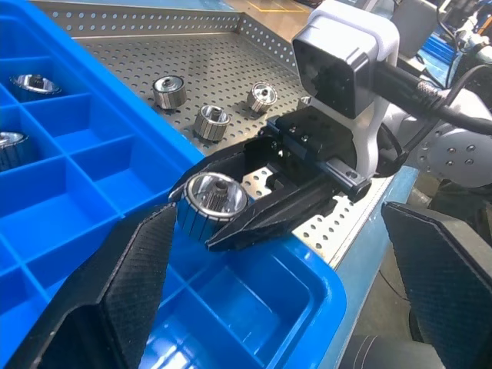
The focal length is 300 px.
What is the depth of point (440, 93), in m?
0.125
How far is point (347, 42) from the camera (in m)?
0.136
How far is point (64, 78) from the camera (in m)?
0.247
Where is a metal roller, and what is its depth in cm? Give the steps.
Pixel: (212, 197)
Edges: (180, 225), (233, 179)
Size in the image = √((233 - 180)² + (225 - 179)²) = 70 px
Physical size ≈ 3.7 cm
Distance from the camera = focal length × physical size / size in the image = 300 × 3.7 / 70 = 15.9 cm
